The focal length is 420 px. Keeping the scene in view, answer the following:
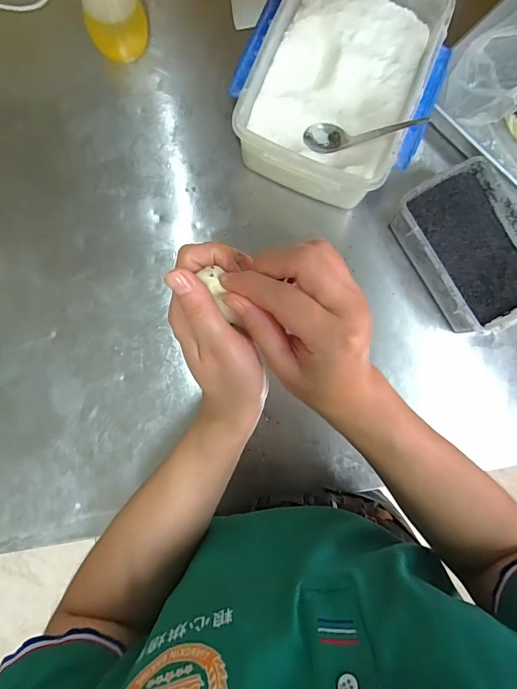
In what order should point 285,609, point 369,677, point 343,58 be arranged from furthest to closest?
point 343,58 → point 285,609 → point 369,677

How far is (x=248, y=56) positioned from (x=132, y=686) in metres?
0.642

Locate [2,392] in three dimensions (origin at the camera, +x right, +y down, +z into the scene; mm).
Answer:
(-330, 63, 546)

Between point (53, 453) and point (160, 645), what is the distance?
0.381m

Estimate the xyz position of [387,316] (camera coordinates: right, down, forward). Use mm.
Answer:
(183, -39, 592)

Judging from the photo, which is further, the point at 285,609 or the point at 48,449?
the point at 48,449

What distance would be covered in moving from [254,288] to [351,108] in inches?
19.59

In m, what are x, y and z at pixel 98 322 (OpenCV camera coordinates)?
(-0.212, -0.028, 0.560)

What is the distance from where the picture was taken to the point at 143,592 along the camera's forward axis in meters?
0.307

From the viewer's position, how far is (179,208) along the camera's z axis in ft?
1.988

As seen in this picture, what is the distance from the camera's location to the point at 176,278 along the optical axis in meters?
0.245

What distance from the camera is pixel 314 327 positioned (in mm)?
233

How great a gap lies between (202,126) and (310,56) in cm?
18.2

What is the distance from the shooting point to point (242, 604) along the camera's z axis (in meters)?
0.231

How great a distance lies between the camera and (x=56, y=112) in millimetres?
615

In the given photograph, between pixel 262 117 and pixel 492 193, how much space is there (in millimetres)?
328

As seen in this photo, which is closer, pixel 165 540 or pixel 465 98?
pixel 165 540

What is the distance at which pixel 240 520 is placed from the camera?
0.371 metres

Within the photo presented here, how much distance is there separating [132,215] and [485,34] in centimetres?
60.1

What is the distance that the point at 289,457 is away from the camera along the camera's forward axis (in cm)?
56.1

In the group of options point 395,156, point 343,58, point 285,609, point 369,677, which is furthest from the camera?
point 343,58

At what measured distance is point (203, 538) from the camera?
0.333 metres

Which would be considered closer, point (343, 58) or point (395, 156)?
point (395, 156)
